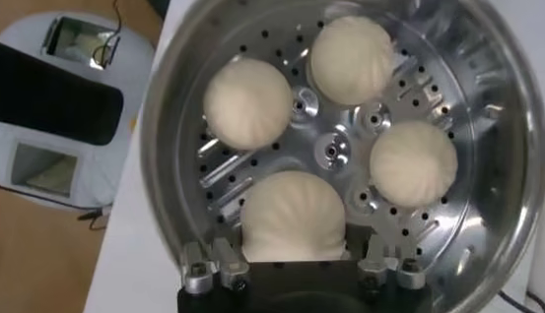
Input: Could you estimate how far the surface at (395, 192) is from the camera? Use a full sentence.
Output: From where the picture was taken, the surface at (395, 192) is about 268 mm away.
Input: Could you estimate how far the surface at (147, 230) is from the camera? Use a full sentence.
Output: From where the picture was taken, the surface at (147, 230) is about 440 mm away.
Input: Could you estimate how far the surface at (34, 174) is from the camera? Use a full sentence.
Output: From where the picture was taken, the surface at (34, 174) is about 1005 mm away.
